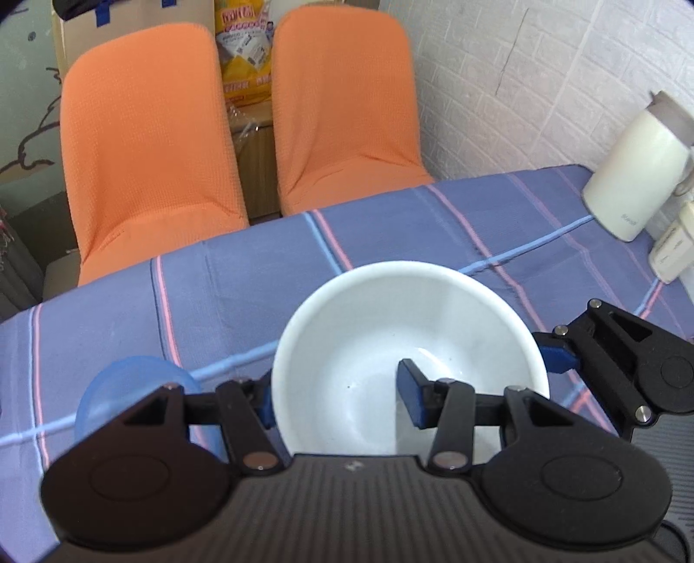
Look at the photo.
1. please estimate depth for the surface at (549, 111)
roughly 21.6 inches
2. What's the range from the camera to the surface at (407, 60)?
roughly 25.9 inches
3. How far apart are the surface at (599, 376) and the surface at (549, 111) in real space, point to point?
roughly 27.5 inches
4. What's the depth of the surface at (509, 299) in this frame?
roughly 11.5 inches
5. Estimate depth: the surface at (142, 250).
roughly 21.3 inches
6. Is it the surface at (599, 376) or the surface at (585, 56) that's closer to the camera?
the surface at (599, 376)
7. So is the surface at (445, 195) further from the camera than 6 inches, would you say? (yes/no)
yes
